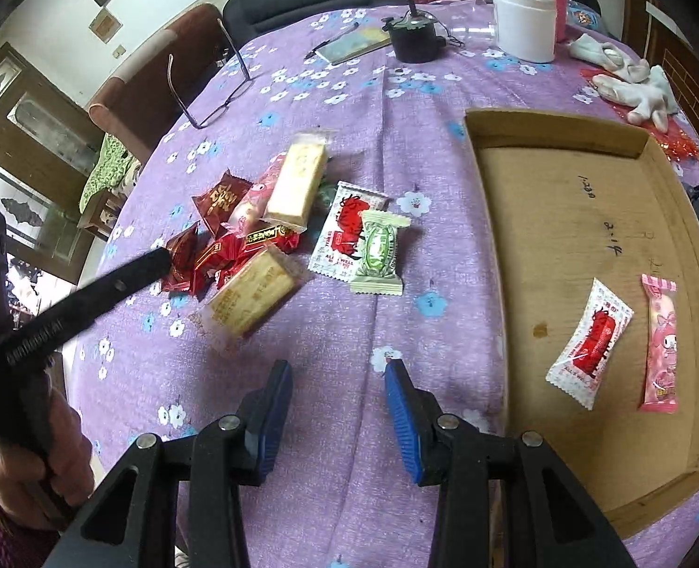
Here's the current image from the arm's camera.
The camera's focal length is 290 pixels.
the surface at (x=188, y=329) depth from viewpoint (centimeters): 23.5
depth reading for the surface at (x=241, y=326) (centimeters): 20.7
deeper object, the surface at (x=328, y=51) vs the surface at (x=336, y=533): surface at (x=328, y=51)
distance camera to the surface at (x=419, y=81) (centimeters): 25.3
